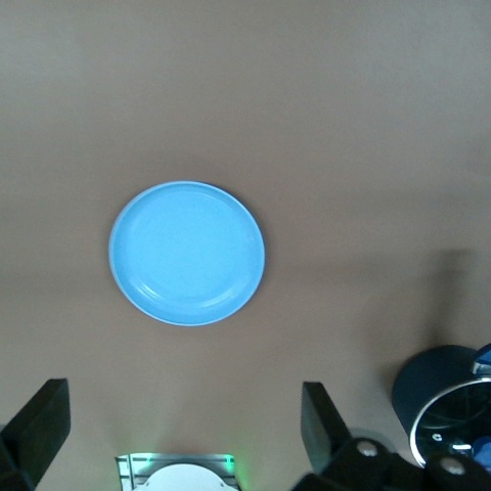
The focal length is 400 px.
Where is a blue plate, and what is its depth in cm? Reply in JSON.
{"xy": [186, 248], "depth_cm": 52.8}
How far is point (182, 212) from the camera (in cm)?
51.1
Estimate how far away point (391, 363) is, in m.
0.59
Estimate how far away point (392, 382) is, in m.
0.60
